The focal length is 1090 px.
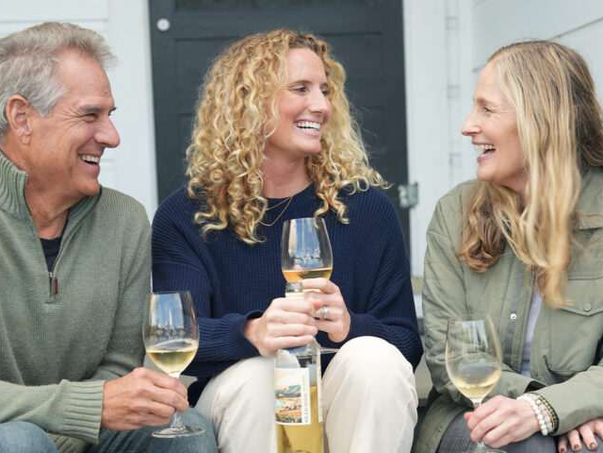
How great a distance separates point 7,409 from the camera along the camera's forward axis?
2.30 metres

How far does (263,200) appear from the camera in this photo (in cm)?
299

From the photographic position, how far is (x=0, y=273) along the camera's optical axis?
253 centimetres

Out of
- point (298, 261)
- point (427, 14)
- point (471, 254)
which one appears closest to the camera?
point (298, 261)

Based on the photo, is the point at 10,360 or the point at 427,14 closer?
the point at 10,360

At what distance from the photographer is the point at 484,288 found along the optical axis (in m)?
2.83

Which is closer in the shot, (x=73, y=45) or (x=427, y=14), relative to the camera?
(x=73, y=45)

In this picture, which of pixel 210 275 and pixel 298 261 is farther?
pixel 210 275

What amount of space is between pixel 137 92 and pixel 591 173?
2611 mm

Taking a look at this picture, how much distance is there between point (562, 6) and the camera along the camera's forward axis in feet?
13.5

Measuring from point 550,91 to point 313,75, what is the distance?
666 mm

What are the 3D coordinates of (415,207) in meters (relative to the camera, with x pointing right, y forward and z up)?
(0.54, 5.15, 0.09)

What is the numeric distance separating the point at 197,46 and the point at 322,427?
2795 mm

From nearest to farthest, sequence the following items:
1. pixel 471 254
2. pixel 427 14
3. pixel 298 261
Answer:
pixel 298 261 → pixel 471 254 → pixel 427 14

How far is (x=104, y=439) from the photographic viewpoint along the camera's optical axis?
8.43ft

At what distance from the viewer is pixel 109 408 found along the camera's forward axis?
233cm

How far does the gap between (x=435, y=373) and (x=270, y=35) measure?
1.07 meters

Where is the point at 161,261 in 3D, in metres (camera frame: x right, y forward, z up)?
(-0.38, 2.97, -0.10)

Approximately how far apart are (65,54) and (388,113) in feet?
8.70

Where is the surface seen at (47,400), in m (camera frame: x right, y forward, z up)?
(-0.54, 2.34, -0.37)

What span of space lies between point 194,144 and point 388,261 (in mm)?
666

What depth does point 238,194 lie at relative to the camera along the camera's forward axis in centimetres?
300

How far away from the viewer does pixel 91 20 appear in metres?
4.95
